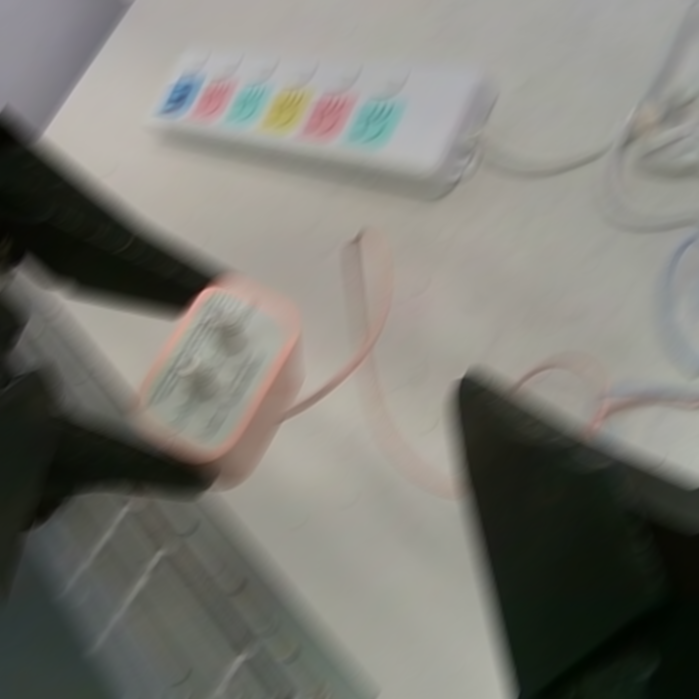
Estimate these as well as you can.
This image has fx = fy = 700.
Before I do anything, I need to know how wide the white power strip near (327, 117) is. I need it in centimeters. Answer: 8.3 cm
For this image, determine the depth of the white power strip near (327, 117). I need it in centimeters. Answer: 50.2 cm
